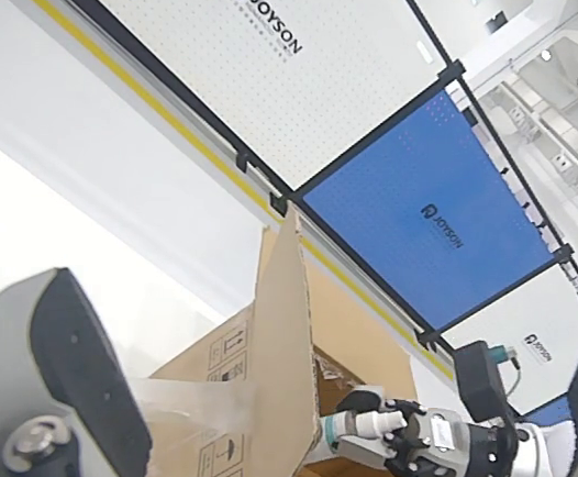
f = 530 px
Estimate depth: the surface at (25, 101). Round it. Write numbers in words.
six feet
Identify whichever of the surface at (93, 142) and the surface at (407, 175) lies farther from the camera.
the surface at (407, 175)
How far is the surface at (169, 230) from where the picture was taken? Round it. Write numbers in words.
six feet
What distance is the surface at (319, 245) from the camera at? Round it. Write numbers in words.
ten feet
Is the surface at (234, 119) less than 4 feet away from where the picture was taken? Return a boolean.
false
